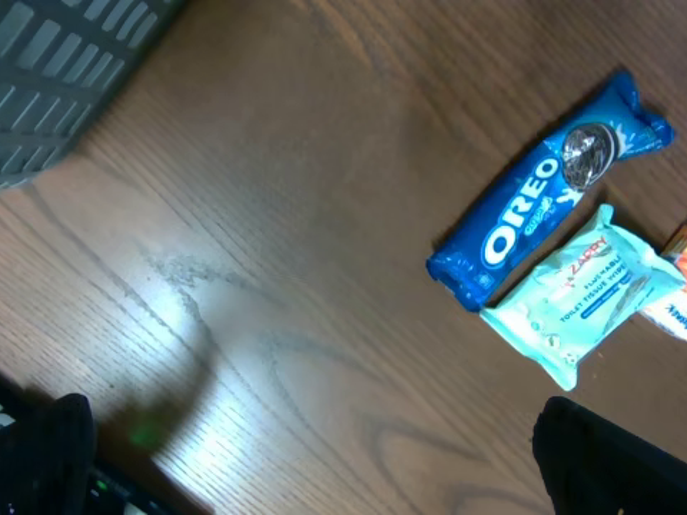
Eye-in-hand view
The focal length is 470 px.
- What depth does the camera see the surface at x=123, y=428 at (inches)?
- around 14.8 inches
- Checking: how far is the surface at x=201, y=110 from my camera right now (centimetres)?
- around 34.4 centimetres
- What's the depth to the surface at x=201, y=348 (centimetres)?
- around 37.0 centimetres
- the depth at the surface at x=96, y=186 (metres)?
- around 0.347 metres
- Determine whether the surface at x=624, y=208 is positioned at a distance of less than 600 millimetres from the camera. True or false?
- true
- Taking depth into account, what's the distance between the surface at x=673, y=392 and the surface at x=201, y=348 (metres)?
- around 0.389 metres
